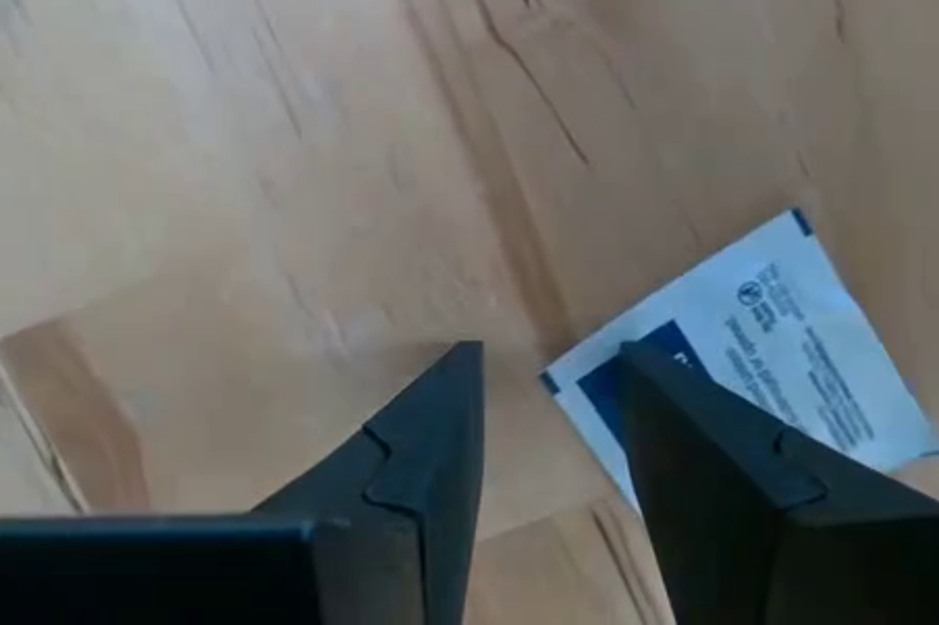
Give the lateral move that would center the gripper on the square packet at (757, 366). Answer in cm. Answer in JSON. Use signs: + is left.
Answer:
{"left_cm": -3.0}
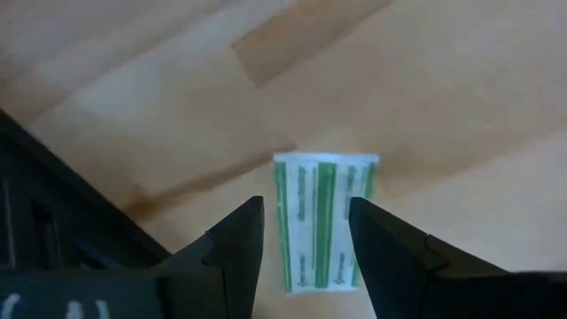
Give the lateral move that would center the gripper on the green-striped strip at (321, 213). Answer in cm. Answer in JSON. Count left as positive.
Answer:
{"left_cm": -0.7}
